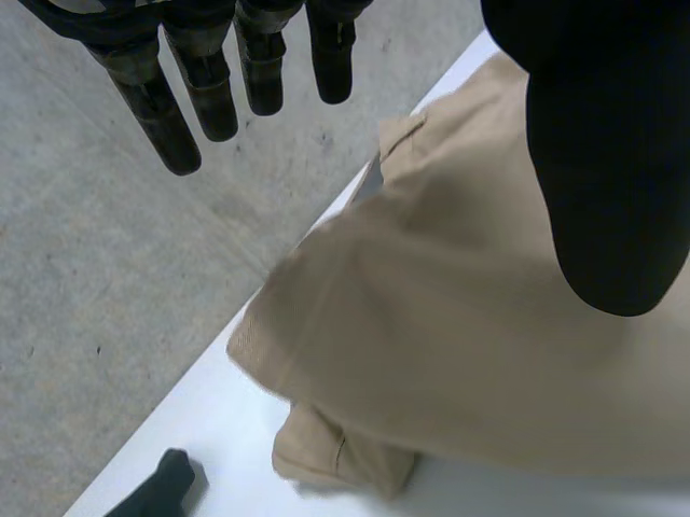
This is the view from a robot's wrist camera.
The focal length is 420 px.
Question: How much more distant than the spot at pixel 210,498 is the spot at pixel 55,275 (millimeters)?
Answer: 197 mm

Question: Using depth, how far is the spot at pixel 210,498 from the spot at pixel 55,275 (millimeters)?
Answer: 342 mm

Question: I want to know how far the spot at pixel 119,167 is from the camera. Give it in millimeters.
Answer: 508 mm

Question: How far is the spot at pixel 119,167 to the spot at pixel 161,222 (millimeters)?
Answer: 80 mm

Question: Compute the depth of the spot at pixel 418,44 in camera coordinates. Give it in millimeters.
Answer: 738 mm

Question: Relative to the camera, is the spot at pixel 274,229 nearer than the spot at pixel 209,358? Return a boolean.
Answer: false

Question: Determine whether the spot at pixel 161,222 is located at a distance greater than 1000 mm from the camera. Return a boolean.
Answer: false

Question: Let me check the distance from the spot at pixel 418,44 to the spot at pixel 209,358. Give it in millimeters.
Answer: 621 mm

